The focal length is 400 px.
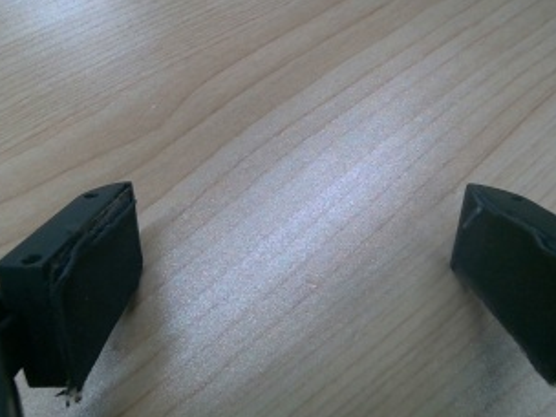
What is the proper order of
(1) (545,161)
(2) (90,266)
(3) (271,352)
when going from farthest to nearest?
(1) (545,161), (3) (271,352), (2) (90,266)

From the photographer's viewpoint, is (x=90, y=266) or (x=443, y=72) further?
(x=443, y=72)

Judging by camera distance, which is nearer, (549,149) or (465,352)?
(465,352)

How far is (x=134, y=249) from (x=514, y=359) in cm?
9.6

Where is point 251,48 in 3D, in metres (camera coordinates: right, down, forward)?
(-0.009, -0.055, 0.136)

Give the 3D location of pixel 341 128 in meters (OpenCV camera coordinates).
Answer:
(0.020, -0.025, 0.124)

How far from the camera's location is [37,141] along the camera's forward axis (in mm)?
118

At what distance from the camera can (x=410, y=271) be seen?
10.5 centimetres

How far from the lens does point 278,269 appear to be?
0.104 metres

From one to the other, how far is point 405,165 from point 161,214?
72 millimetres

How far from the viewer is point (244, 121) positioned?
12.3 cm

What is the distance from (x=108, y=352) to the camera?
94mm

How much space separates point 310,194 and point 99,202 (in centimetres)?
5.6

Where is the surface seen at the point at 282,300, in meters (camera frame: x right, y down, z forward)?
(0.001, 0.023, 0.101)

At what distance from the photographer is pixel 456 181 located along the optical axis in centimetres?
11.7

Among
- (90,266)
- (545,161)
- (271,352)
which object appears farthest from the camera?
(545,161)

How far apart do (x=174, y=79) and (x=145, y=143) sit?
2.6 cm

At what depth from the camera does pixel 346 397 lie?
3.62 inches

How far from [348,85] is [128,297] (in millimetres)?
93

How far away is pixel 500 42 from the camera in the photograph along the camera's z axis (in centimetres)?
14.1

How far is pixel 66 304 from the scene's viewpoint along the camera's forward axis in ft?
0.216

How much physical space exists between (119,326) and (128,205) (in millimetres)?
32

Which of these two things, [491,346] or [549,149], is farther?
[549,149]
